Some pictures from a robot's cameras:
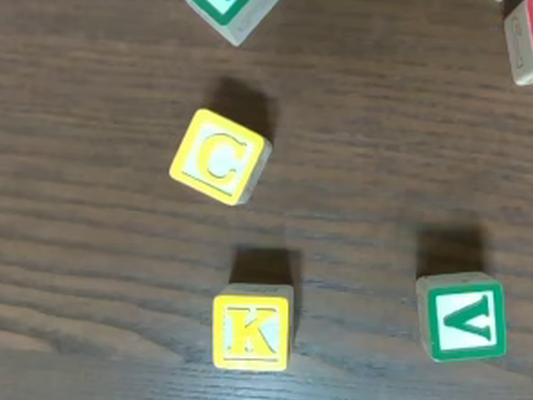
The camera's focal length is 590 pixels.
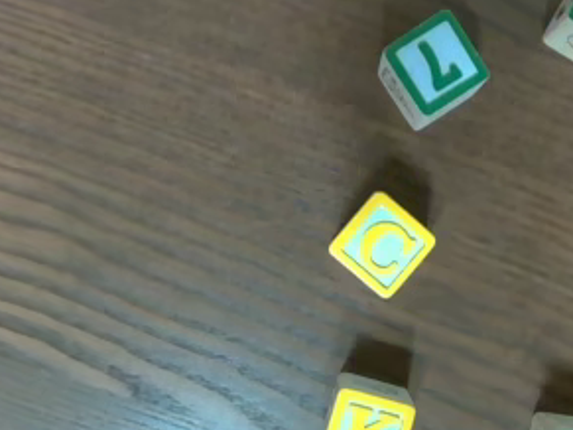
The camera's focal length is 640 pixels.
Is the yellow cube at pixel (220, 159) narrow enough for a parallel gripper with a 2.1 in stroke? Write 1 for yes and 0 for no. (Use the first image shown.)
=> 1
